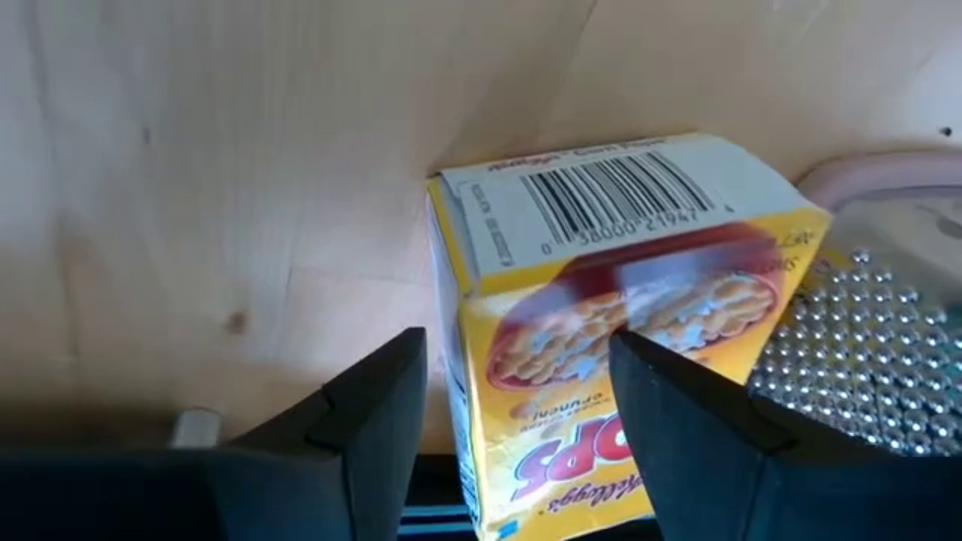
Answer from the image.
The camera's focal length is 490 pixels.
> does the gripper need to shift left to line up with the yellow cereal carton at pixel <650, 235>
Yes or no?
No
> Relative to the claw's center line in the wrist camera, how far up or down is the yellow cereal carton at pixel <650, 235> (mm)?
29 up
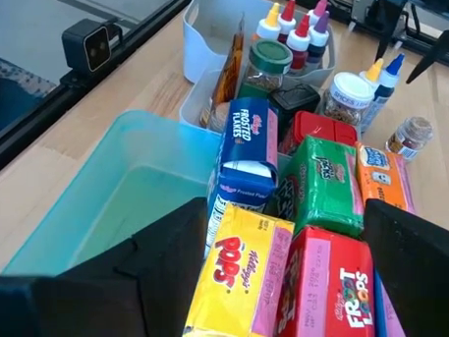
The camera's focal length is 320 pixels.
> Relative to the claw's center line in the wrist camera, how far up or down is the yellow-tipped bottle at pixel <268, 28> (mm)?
66 up
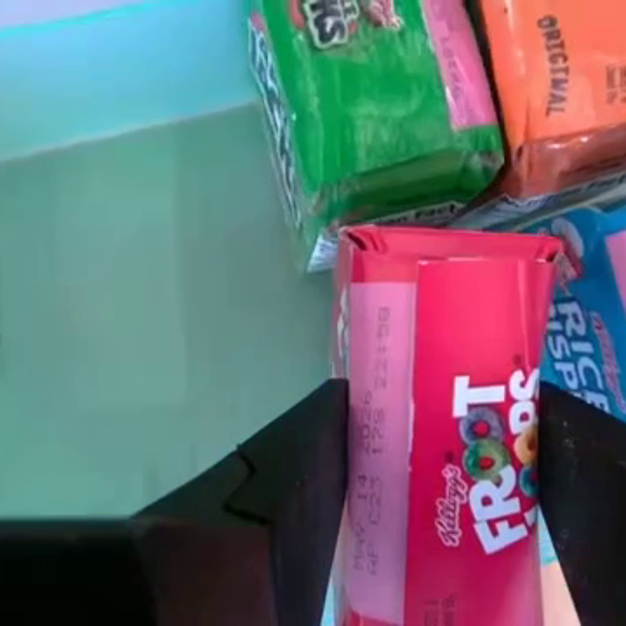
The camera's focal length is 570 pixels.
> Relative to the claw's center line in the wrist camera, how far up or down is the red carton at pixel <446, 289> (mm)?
27 up
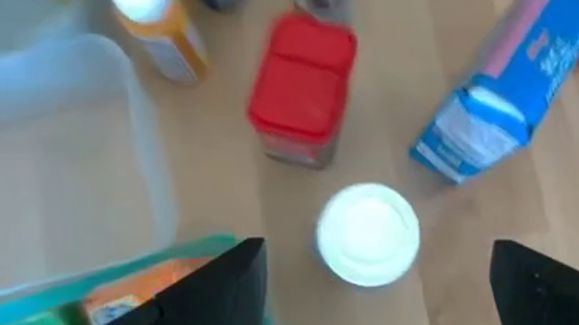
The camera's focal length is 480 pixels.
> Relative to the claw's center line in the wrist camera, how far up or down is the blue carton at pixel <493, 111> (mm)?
11 up
